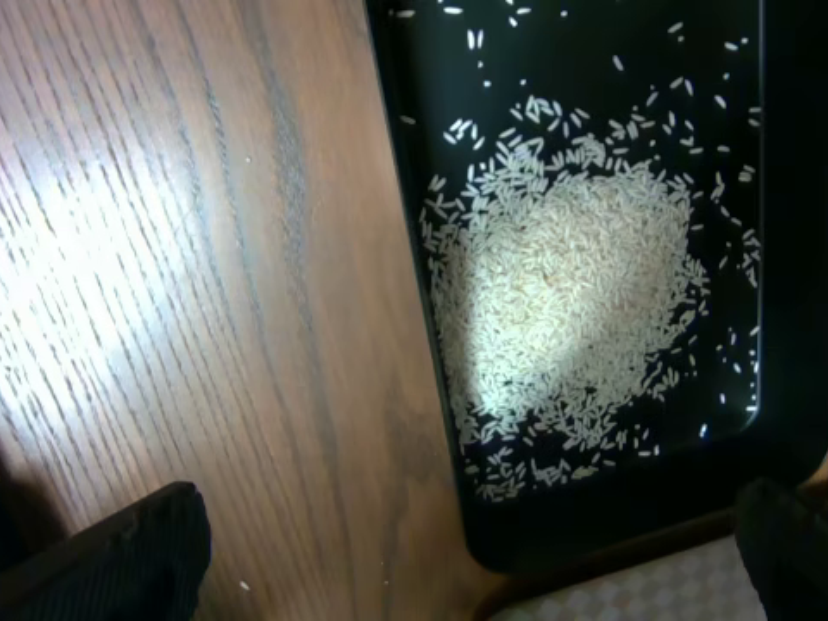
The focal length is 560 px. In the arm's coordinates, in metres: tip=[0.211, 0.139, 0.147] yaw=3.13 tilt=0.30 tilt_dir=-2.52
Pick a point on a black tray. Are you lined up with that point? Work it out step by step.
Black tray: at (530, 532)
Going straight down, the gripper lands at: (377, 291)
Error right in the picture ≈ 0.070 m
Error up in the picture ≈ -0.123 m
Picture right, in the arm's axes = (cos(yaw), sin(yaw)) = (cos(3.13), sin(3.13)) = (-1.000, 0.012)
Picture up, in the arm's axes = (-sin(yaw), cos(yaw)) = (-0.012, -1.000)
Move = error right · picture right + error up · picture up = 0.070 · (-1.000, 0.012) + (-0.123) · (-0.012, -1.000) = (-0.069, 0.124) m
Target = tip + move = (0.211, 0.139) + (-0.069, 0.124) = (0.142, 0.263) m
Distance to move = √((-0.069)² + 0.124²) = 0.142 m
Lined up (within 0.02 m)? 0.142 ≥ 0.02, so no
